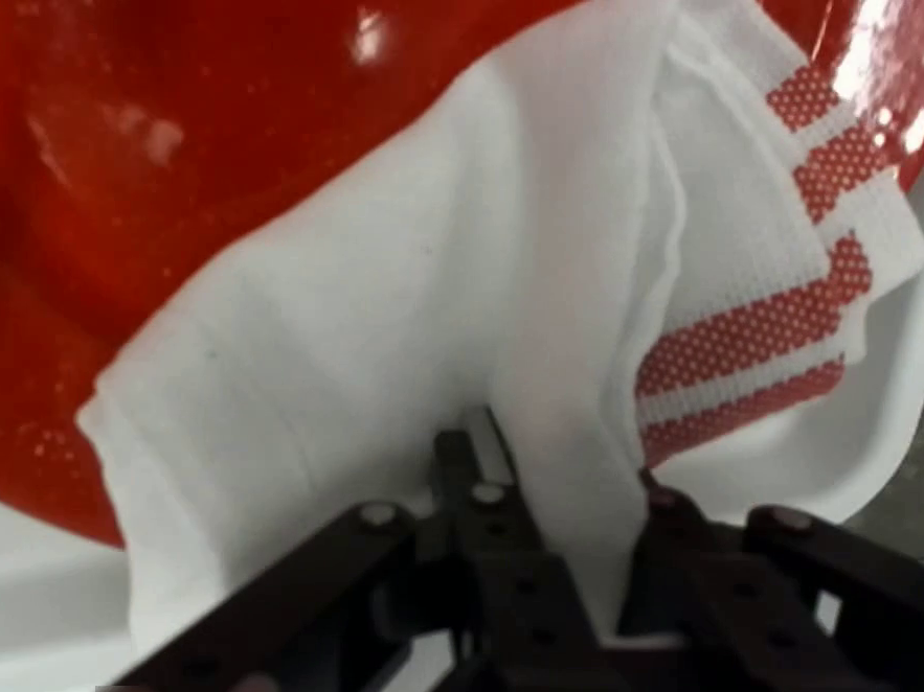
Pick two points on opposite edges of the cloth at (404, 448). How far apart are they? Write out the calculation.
Actual size ≈ 17.2 cm
Edges: (143, 643), (851, 117)
Size in pixels = √((851 − 143)² + (643 − 117)²) = 882 px
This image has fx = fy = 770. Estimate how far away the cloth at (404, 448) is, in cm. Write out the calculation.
Distance from the camera = focal length × actual size / size in pixels = 770 × 17.2 / 882 = 15.0 cm
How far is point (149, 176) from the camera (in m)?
0.148
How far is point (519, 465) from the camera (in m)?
0.139
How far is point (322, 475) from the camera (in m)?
0.151
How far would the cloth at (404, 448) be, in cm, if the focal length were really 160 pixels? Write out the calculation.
Distance from the camera = focal length × actual size / size in pixels = 160 × 17.2 / 882 = 3.1 cm
